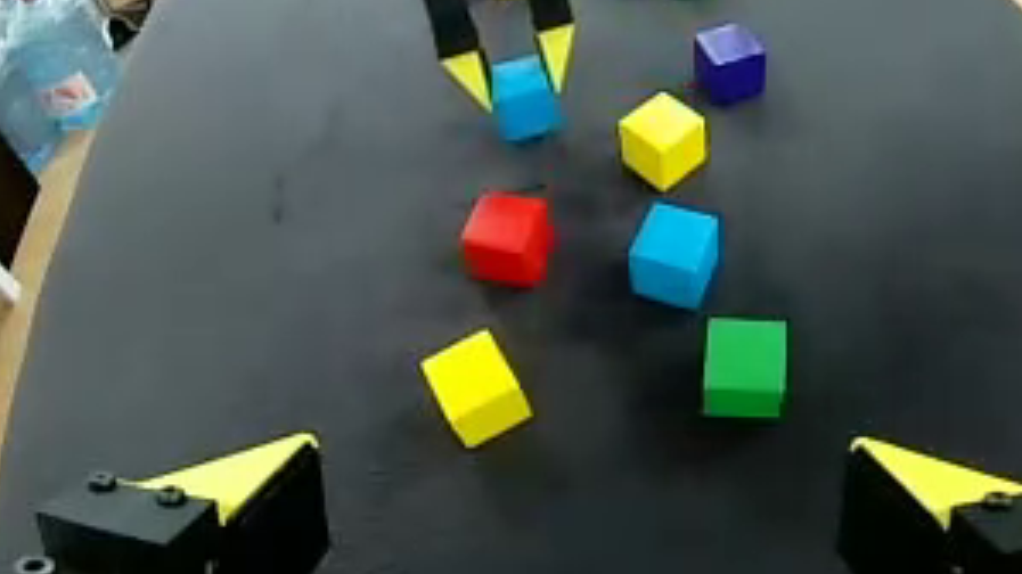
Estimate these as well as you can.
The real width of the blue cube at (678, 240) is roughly 3.6 centimeters.
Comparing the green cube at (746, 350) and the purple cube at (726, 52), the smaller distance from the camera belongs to the green cube.
